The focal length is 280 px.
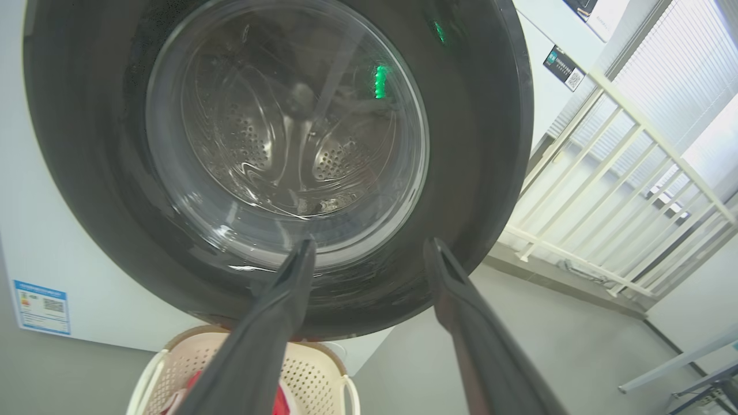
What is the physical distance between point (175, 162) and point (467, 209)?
14.53 inches

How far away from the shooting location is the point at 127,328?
0.458 m

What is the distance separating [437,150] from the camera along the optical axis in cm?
34.8

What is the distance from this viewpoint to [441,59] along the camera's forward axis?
290 mm

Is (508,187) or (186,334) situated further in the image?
(186,334)

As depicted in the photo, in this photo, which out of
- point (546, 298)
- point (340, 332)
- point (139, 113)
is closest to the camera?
point (139, 113)

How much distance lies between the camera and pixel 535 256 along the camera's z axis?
1.936 metres

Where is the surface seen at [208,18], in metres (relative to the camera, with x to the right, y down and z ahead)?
(-0.164, -0.209, 0.275)

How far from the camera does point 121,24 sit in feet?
0.781

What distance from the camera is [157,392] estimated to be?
0.388m

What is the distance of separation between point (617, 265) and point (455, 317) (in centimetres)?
265.8

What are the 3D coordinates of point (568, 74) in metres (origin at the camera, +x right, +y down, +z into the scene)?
(0.267, -0.201, 0.365)

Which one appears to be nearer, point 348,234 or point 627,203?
point 348,234

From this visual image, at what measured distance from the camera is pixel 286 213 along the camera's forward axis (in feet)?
1.406

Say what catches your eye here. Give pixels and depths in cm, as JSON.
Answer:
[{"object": "door", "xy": [479, 143], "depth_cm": 32.1}]

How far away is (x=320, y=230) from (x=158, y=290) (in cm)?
22.6

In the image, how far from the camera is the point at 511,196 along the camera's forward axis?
31.8 centimetres

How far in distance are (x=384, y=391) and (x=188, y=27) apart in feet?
2.568
